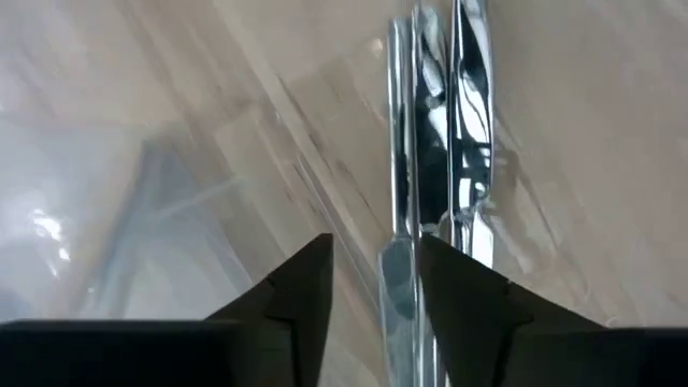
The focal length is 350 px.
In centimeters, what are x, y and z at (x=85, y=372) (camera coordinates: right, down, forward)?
(-2.7, 1.8, 3.6)

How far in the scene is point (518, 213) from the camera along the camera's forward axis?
0.188 meters

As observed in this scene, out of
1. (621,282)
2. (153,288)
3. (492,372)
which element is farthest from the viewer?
(153,288)

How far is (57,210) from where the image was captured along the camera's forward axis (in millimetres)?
241

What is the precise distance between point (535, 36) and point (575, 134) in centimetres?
5.5

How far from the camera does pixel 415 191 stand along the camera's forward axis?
189 mm

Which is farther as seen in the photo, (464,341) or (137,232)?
(137,232)

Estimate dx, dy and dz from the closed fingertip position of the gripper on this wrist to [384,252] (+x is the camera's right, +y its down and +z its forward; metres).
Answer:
(0.012, 0.013, 0.093)

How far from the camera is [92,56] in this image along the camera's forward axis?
0.709ft

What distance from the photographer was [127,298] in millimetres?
242

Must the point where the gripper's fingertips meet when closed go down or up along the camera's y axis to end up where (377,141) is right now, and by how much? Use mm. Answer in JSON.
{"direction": "up", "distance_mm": 49}

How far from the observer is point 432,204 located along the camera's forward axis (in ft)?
0.613

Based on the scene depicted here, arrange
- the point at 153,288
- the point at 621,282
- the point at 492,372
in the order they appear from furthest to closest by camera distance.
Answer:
the point at 153,288
the point at 621,282
the point at 492,372

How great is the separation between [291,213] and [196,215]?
65 mm

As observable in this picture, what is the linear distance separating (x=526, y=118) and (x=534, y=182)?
0.034 meters

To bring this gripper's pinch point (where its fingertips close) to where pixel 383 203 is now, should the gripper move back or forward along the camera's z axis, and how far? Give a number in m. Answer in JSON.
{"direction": "forward", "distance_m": 0.091}

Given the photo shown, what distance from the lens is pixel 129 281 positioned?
0.239 meters

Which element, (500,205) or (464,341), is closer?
(464,341)

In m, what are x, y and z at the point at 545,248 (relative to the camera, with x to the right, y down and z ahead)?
(0.109, 0.029, 0.189)

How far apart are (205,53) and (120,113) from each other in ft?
0.230

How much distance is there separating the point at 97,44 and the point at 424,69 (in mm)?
201

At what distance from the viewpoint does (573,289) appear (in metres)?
0.188

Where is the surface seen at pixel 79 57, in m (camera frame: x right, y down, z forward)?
(-0.169, -0.087, 0.217)

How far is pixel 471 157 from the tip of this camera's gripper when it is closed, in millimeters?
94

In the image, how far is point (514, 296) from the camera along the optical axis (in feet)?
0.223

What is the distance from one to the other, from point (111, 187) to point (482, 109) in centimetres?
23.5
